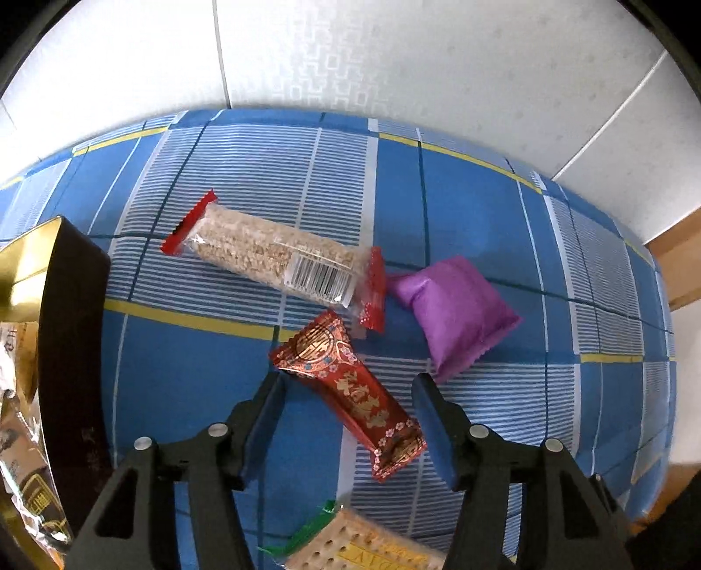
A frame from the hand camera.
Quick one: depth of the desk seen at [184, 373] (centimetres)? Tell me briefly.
The range from the camera to the desk seen at [184, 373] is 12.3cm.
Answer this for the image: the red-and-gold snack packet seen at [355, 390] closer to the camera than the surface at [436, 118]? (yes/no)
yes
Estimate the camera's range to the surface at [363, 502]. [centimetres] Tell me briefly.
Seen from the camera, the surface at [363, 502] lies at a depth of 11.6cm.
